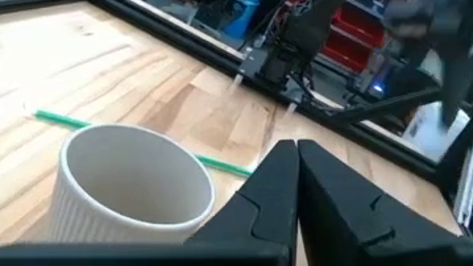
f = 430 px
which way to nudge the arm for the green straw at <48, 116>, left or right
Should be left.
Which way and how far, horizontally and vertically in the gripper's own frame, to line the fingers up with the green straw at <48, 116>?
Go 218 millimeters left and 111 millimeters down.
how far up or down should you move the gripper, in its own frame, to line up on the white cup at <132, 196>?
Go 96 millimeters down.
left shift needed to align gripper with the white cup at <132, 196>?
yes
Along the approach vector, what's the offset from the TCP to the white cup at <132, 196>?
Still 126 millimeters.
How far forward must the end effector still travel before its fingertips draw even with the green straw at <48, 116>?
About 283 millimeters along the axis.
